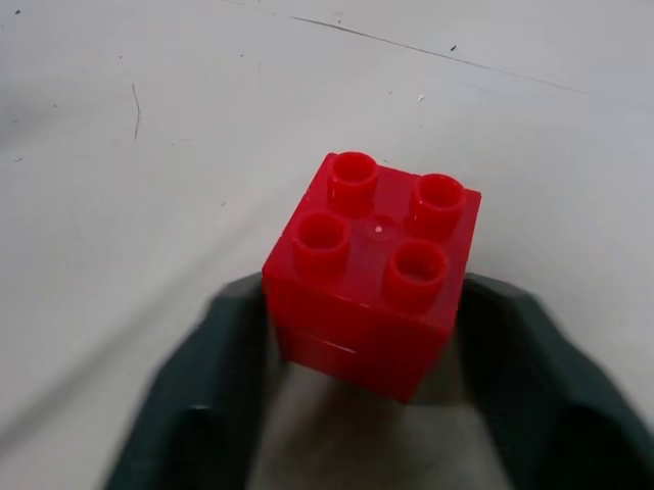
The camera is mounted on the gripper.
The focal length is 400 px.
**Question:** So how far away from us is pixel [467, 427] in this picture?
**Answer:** 0.083 m.

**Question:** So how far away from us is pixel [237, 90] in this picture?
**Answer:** 0.157 m.

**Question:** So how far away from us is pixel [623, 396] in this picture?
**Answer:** 0.063 m.

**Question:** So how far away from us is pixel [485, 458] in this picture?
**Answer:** 0.079 m.

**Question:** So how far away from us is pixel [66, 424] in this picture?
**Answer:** 0.084 m.

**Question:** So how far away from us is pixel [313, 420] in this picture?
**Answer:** 0.085 m.

